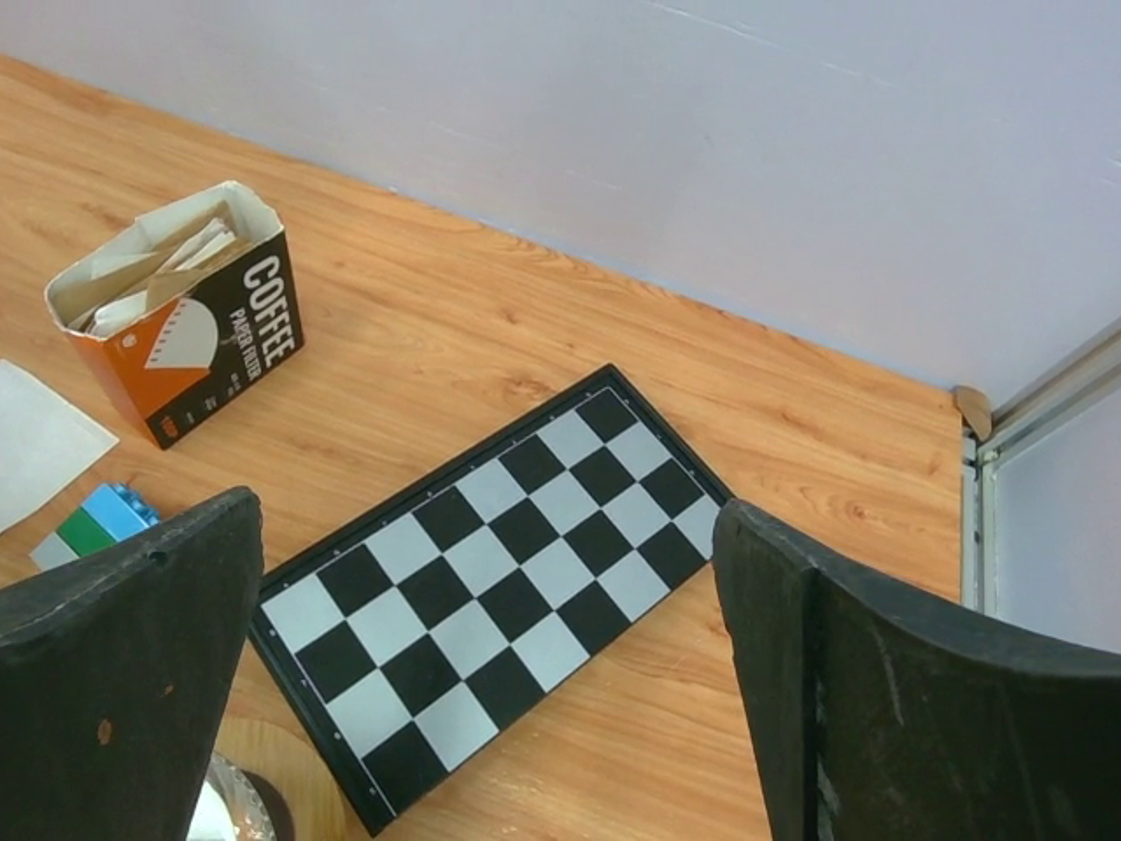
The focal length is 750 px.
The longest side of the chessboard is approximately 31.2cm.
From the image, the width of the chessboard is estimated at 15.6cm.
